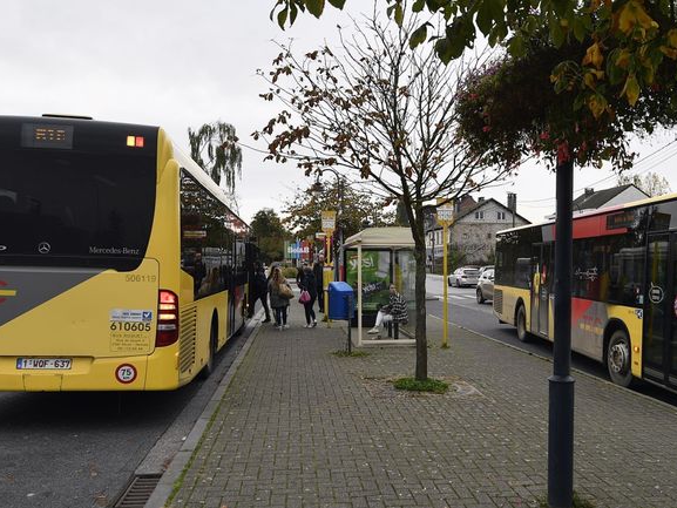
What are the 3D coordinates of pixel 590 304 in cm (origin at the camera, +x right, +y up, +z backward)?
(401, -80, -1028)

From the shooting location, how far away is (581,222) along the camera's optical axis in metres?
10.9

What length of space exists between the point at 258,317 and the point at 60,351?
1494cm

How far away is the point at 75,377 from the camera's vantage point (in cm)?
603

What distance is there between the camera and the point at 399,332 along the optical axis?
14772 mm

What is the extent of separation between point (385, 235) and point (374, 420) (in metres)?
6.46

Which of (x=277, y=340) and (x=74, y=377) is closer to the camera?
(x=74, y=377)

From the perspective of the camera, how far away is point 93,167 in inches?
244

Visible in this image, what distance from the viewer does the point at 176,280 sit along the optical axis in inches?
248

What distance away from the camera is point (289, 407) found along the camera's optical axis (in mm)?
7125

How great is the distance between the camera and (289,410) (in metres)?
7.01

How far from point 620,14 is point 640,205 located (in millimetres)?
6983

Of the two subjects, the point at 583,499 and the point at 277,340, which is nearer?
the point at 583,499

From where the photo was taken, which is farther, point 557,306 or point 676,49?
point 557,306

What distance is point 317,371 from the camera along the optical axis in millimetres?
9643

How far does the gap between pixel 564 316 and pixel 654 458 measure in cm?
229

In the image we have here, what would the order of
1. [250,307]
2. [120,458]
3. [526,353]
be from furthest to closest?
[250,307] → [526,353] → [120,458]

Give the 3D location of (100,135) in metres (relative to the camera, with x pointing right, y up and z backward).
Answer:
(-2.36, 1.17, -6.21)

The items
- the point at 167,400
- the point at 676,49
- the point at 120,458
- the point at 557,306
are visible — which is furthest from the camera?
the point at 167,400

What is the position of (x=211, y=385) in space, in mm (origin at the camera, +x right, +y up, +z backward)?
(-1805, -1871, -8987)

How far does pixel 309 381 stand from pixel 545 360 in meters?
4.54

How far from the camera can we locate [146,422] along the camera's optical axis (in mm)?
6792

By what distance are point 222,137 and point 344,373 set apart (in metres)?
31.8
